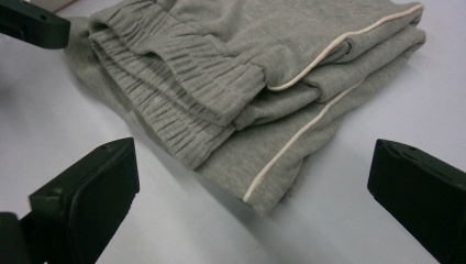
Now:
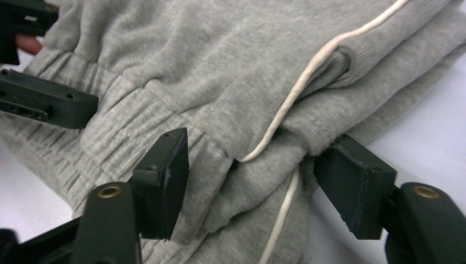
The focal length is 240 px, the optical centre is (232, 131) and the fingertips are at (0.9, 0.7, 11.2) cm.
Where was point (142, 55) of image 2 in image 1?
[201, 17]
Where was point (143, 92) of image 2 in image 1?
[202, 38]
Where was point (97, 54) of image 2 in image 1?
[170, 6]
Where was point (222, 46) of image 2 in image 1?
[259, 25]
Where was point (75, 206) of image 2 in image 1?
[138, 102]
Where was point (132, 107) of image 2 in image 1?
[194, 41]
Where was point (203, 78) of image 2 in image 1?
[244, 42]
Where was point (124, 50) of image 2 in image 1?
[191, 9]
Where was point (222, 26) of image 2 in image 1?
[259, 15]
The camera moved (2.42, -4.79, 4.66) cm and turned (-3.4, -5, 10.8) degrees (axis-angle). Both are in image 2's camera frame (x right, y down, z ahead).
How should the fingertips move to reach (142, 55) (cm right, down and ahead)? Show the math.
Same point in image 1: (201, 17)
Lens distortion: small
Corrected for the turn = (201, 17) rotated by (3.4, 5, -10.8) degrees = (199, 7)
Parallax in x = 199 - 142 = 57 px
Pixels from centre = 199 - 232 = -33 px
Depth = (focal length × move right - pixels from centre × move ahead) / parallax = (240 × 2.42 - (-33) × 4.66) / 57 = (580.8 - (-153.78)) / 57 = 734.58 / 57 = 12.9 cm
Right of the camera = (x - centre x) × depth / focal length = (142 - 232) × 12.9 / 240 = -4.8 cm
Down from the camera = (y - centre y) × depth / focal length = (55 - 131) × 12.9 / 240 = -4.1 cm
From the fingertips = (right, down, depth) - fingertips = (-4.8, -4.1, 12.9) - (0.9, 0.7, 11.2) = (-5.7, -4.8, 1.7) cm
Between the fingers? no
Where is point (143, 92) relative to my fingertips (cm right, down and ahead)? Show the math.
Same point in image 1: (202, 38)
Lens distortion: small
Corrected for the turn = (202, 38) rotated by (3.4, 5, -10.8) degrees = (204, 28)
Parallax in y = 28 - 92 = -64 px
Pixels from centre = 28 - 131 = -103 px
Depth = (focal length × move down - pixels from centre × move ahead) / parallax = (240 × (-4.79) - (-103) × 4.66) / (-64) = (-1149.6 - (-479.98)) / (-64) = -669.62 / (-64) = 10.5 cm
Right of the camera = (x - centre x) × depth / focal length = (143 - 232) × 10.5 / 240 = -3.9 cm
Down from the camera = (y - centre y) × depth / focal length = (92 - 131) × 10.5 / 240 = -1.7 cm
From the fingertips = (right, down, depth) - fingertips = (-3.9, -1.7, 10.5) - (0.9, 0.7, 11.2) = (-4.8, -2.4, -0.7) cm
Between the fingers? no
